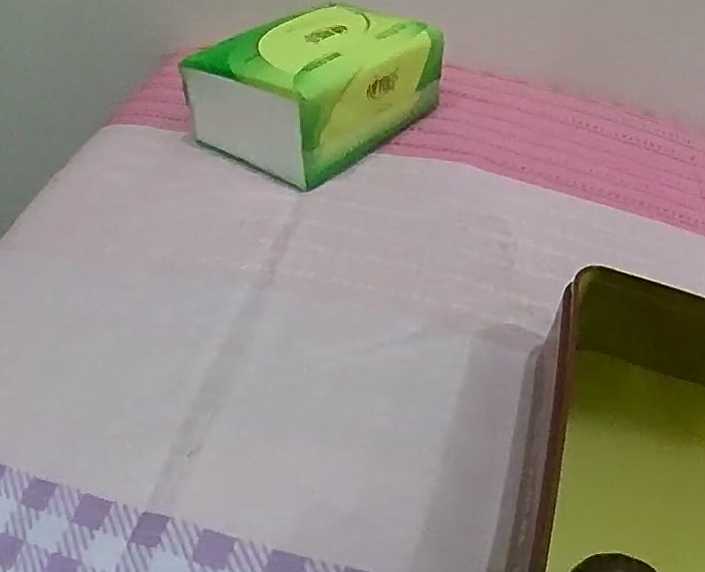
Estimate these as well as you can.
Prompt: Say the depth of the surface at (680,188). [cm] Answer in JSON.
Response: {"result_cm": 37}

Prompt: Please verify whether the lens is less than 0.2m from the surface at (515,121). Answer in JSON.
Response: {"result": false}

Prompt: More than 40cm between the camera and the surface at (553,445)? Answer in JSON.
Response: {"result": false}

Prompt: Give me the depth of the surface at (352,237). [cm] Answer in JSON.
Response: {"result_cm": 31}

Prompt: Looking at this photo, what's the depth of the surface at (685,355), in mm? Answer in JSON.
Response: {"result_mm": 243}

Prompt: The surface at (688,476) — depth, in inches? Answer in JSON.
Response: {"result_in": 9}

